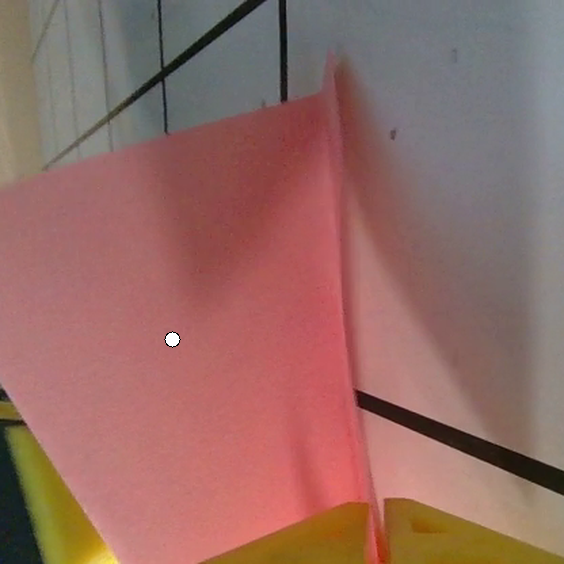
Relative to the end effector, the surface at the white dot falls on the left.
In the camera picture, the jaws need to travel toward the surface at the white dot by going up.
